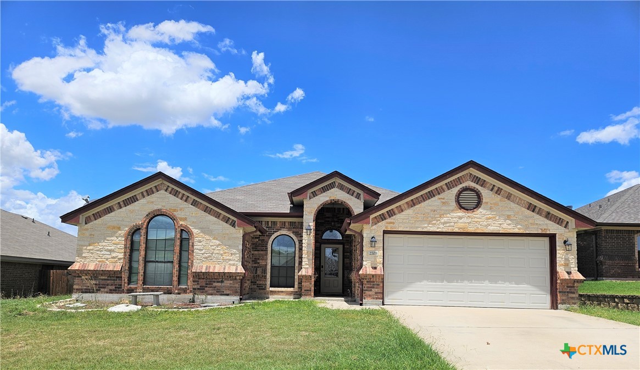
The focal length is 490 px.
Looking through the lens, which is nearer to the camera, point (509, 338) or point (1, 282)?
point (509, 338)

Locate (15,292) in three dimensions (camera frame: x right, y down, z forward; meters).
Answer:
(-13.39, 4.73, 21.73)

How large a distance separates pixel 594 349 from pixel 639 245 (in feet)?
50.2

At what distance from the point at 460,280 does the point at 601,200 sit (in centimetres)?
1542

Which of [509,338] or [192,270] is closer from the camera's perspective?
[509,338]

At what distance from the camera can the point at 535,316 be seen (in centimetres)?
1371

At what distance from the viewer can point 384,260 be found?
16250 millimetres

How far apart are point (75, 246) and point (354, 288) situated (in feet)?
66.7

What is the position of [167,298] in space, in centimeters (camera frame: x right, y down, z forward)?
(-511, 379, 1652)

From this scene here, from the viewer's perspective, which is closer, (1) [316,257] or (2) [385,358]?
(2) [385,358]

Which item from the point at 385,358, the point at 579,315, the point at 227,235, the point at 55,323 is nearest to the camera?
the point at 385,358

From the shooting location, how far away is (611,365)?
770 cm

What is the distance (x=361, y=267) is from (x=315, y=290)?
16.8 ft

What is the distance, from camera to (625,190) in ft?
83.2

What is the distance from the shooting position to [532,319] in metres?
13.0

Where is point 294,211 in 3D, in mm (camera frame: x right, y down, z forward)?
(-994, 1027, 19438)

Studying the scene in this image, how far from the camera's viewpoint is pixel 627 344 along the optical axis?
9.26 meters

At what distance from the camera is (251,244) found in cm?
1923

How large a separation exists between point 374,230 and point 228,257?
200 inches

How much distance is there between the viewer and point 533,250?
53.2 feet

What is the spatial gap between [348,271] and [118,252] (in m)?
8.89

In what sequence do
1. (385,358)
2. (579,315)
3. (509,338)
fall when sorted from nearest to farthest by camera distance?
(385,358)
(509,338)
(579,315)

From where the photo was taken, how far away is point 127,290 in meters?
16.7
